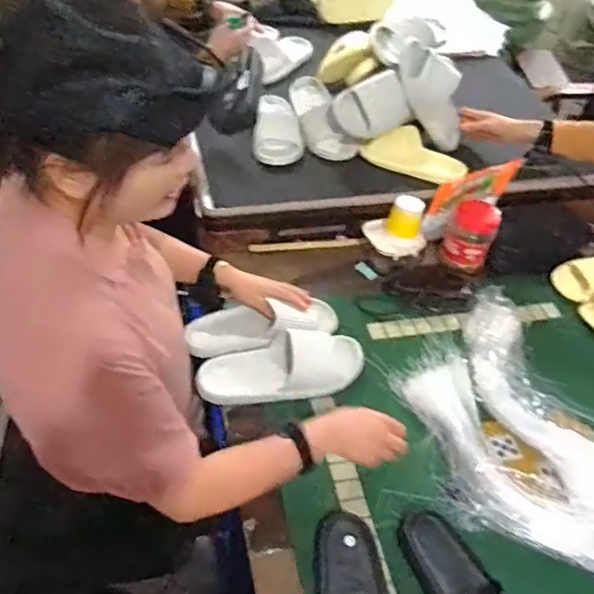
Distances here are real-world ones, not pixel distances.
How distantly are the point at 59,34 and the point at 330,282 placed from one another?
2.317ft

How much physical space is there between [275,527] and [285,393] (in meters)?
0.21

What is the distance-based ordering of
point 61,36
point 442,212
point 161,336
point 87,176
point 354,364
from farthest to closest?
point 442,212 → point 354,364 → point 161,336 → point 87,176 → point 61,36

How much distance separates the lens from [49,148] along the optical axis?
1.909 ft

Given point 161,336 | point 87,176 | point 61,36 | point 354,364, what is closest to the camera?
point 61,36

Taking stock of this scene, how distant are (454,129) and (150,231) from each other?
27.44 inches

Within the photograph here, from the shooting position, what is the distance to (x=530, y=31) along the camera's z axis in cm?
207.5

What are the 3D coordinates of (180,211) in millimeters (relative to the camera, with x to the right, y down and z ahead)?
(-228, -166, 1113)

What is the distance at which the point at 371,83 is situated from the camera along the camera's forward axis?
114.1 centimetres

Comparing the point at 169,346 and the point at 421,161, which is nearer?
the point at 169,346

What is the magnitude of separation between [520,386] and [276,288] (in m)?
0.44

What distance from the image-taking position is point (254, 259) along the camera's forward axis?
1139 millimetres

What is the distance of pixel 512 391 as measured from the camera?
3.144 ft

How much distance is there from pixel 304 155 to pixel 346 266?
265mm

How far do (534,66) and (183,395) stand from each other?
72.97 inches

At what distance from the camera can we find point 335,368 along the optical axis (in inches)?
37.25

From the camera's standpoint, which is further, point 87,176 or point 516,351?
point 516,351

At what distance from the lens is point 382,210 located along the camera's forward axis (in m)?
1.21

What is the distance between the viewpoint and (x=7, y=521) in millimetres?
975

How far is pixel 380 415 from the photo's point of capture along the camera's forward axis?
82.8 cm

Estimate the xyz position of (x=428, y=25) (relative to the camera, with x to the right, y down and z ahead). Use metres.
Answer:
(0.272, -0.568, 1.226)

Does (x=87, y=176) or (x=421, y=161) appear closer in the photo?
(x=87, y=176)

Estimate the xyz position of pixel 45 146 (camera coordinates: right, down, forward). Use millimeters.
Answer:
(-259, -155, 581)
